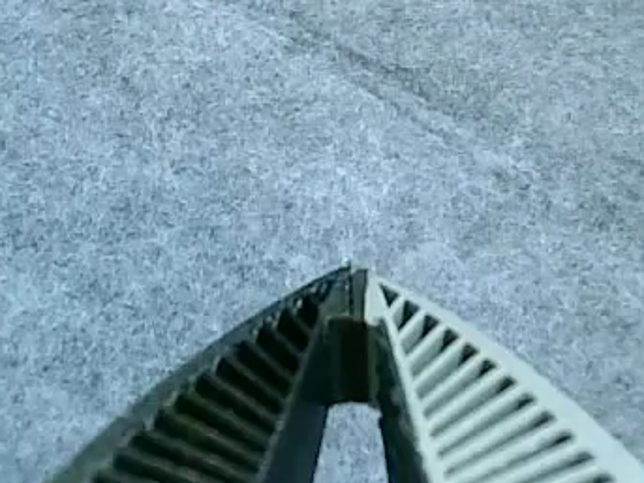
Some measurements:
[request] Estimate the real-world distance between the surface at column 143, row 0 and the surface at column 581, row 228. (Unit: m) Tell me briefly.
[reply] I'd say 0.11 m.
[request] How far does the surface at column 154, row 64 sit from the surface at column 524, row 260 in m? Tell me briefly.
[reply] That's roughly 0.09 m.
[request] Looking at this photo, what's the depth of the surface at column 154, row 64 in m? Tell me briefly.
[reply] Maybe 0.19 m.
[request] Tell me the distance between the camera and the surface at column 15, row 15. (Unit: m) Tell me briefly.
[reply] Roughly 0.19 m from the viewpoint.
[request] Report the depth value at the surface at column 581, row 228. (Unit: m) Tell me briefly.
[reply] Approximately 0.17 m.
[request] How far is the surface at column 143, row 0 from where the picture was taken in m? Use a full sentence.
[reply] The camera is 0.20 m from the surface at column 143, row 0.
